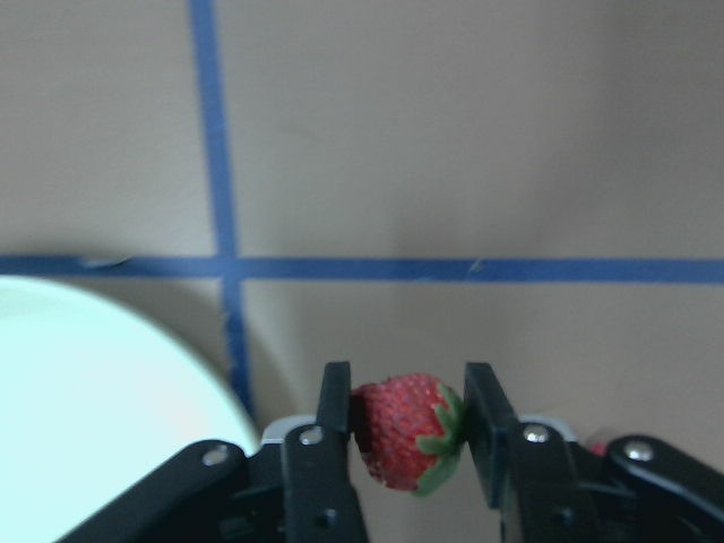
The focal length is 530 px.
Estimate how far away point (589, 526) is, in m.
0.08
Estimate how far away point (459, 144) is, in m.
0.20
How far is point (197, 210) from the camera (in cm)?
21.1
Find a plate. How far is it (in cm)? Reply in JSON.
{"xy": [106, 395], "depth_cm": 23.1}
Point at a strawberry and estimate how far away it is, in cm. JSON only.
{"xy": [405, 421], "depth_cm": 13.6}
